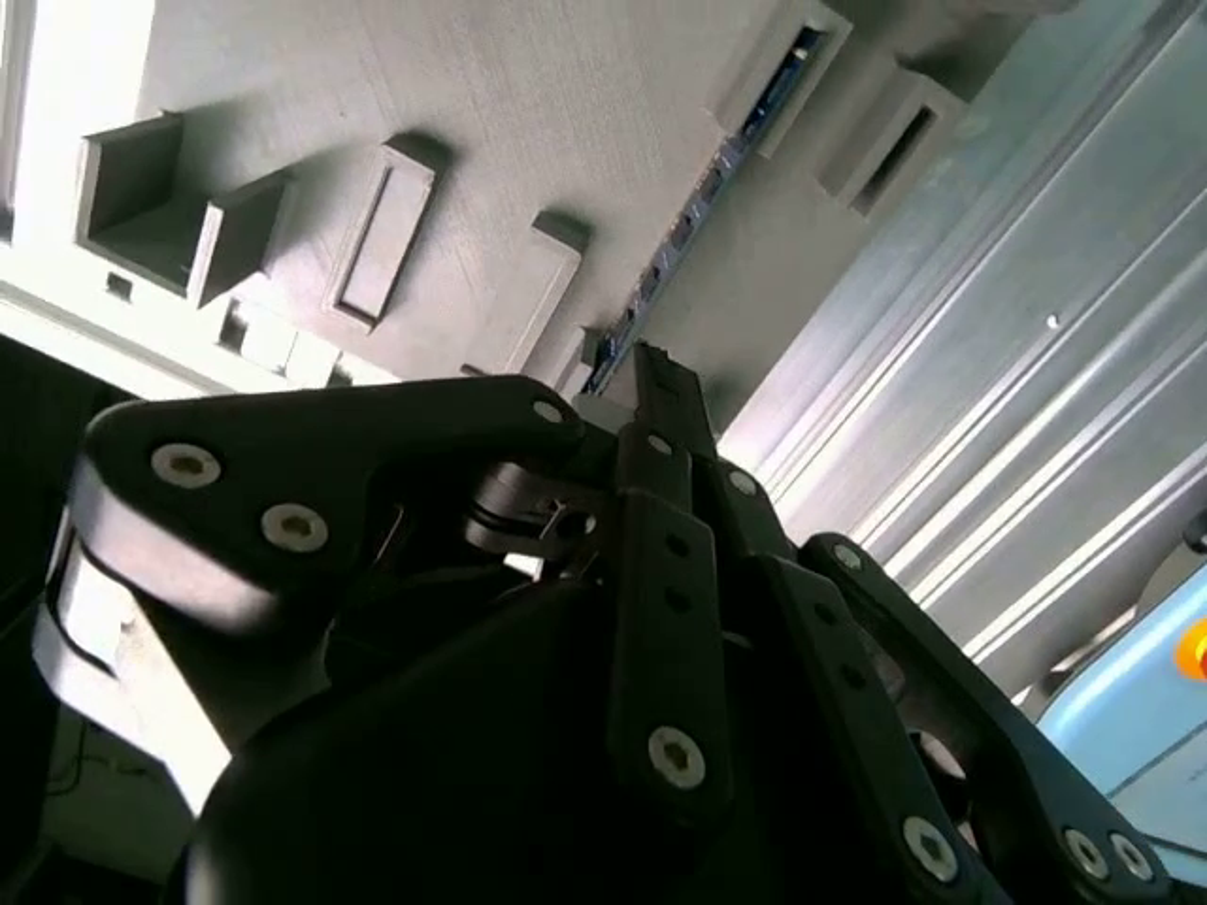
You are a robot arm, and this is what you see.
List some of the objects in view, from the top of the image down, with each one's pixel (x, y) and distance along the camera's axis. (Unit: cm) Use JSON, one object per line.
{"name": "gray rectangular block", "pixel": [894, 140], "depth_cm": 18.7}
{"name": "gray slotted block", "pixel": [132, 213], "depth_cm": 21.4}
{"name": "gray rectangular block", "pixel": [378, 244], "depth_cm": 22.3}
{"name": "gray rectangular block", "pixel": [545, 263], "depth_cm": 22.3}
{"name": "light blue device", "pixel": [1130, 721], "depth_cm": 27.2}

